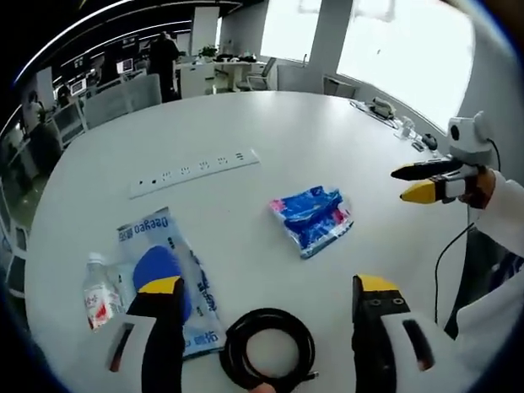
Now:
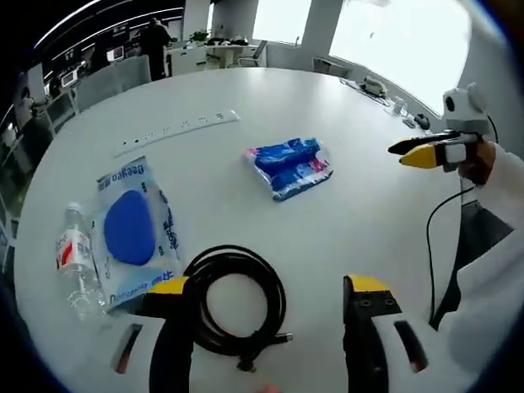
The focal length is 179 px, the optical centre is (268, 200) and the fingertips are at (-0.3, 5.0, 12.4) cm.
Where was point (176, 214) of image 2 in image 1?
[211, 277]
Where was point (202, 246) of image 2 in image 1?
[242, 310]
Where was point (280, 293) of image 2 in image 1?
[310, 343]
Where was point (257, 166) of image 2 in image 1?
[286, 225]
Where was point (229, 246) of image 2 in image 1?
[265, 308]
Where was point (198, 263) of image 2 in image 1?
[238, 323]
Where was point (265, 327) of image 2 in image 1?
[296, 370]
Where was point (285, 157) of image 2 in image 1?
[311, 214]
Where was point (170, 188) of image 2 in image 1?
[200, 244]
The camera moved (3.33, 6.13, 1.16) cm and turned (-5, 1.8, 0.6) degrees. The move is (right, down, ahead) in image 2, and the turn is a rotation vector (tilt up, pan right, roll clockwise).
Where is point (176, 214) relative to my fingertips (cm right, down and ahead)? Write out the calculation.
Same point in image 1: (211, 277)
Lens distortion: too large to triangulate
Depth ≈ 20.6 cm
Right of the camera ≈ -11.7 cm
Down from the camera ≈ 1.8 cm
Offset = (right, down, depth) - fingertips = (-11.7, 1.8, 20.6) - (-0.3, 5.0, 12.4) = (-11.4, -3.2, 8.2) cm
Is that point where the fingertips would close? no
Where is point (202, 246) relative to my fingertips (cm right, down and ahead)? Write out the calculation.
Same point in image 1: (242, 310)
Lens distortion: too large to triangulate
Depth ≈ 18.8 cm
Right of the camera ≈ -7.5 cm
Down from the camera ≈ 5.2 cm
Offset = (right, down, depth) - fingertips = (-7.5, 5.2, 18.8) - (-0.3, 5.0, 12.4) = (-7.2, 0.2, 6.4) cm
Is that point where the fingertips would close? no
